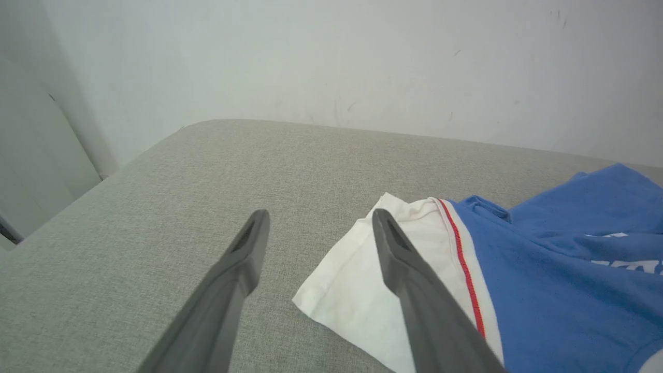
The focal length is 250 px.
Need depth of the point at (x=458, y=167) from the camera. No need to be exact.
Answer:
From where the picture was taken, the point at (x=458, y=167) is about 34 centimeters away.
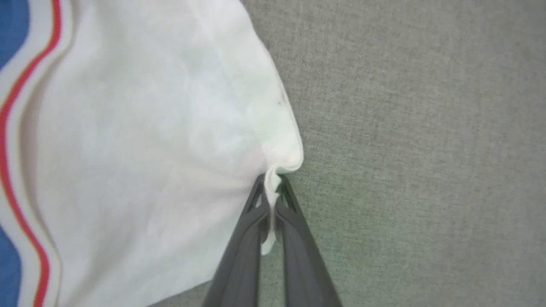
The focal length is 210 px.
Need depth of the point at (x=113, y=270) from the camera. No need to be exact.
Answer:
From where the picture was taken, the point at (x=113, y=270) is about 9 centimeters away.
